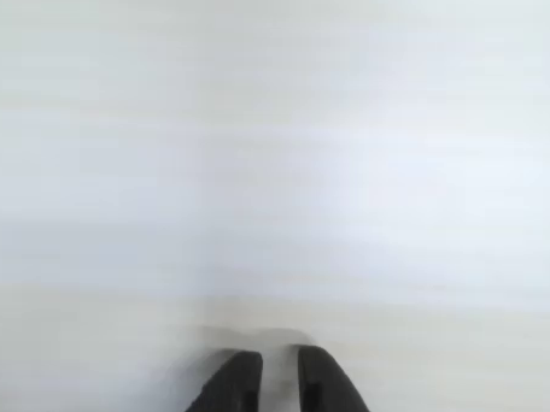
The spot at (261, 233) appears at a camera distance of 0.111 m.
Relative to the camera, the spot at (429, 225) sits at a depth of 0.114 m.
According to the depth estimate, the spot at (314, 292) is 0.112 m from the camera.
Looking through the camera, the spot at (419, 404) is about 0.114 m away.
